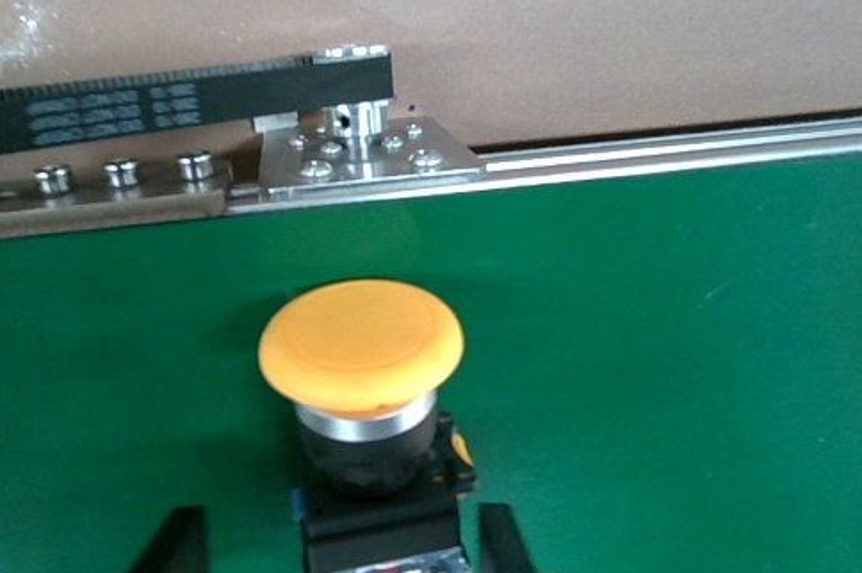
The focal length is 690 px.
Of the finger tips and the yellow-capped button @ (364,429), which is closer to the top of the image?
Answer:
The yellow-capped button @ (364,429).
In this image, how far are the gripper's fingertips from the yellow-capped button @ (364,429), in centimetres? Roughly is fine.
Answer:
Approx. 4 centimetres.
